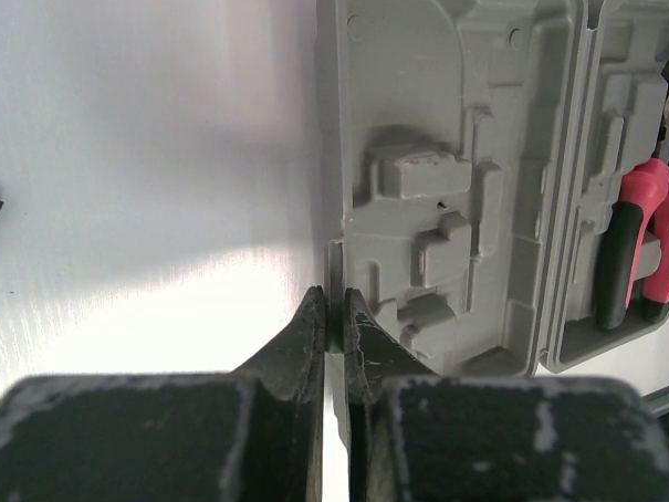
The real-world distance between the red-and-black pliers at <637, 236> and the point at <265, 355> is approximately 10 inches.
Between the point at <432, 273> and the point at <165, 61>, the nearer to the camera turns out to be the point at <165, 61>.
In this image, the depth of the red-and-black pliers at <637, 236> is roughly 10 inches.
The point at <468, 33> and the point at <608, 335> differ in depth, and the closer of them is the point at <468, 33>.
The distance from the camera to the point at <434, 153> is 7 inches.
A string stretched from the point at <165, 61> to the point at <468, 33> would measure 5 inches.
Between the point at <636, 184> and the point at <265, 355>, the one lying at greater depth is the point at <636, 184>.
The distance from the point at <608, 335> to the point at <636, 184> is 4 inches.
